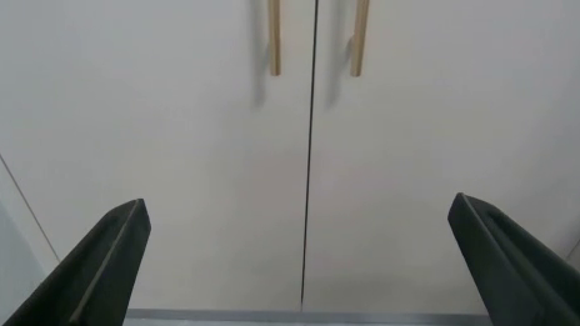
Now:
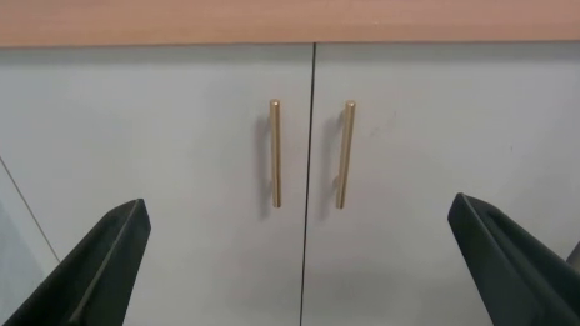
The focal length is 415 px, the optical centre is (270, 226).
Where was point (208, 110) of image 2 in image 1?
out of view
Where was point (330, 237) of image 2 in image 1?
[341, 133]
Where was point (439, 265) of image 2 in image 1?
[473, 175]
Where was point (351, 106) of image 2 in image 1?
out of view
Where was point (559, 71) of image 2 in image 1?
out of view
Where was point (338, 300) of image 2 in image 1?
[348, 227]
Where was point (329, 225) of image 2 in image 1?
[340, 113]
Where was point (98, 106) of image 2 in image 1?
out of view
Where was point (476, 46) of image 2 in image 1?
out of view
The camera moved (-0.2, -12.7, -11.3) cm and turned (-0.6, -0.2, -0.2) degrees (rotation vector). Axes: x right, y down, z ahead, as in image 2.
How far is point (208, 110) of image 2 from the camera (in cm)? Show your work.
In image 1: out of view, so can't triangulate
Depth by eye ≈ 44.7 cm
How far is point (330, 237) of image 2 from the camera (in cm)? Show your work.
In image 1: (341, 133)
Lens distortion: small
With the camera's turn undone = (341, 133) rotated by (0.6, 0.2, 0.2) degrees = (343, 129)
Shift in y = 129 - 237 = -108 px
Pixels from centre = 129 - 226 = -97 px
Depth = (focal length × move down - pixels from centre × move ahead) / shift = (415 × (-12.7) - (-97) × (-11.3)) / (-108) = (-5270.5 - 1096.1) / (-108) = -6366.6 / (-108) = 59.0 cm
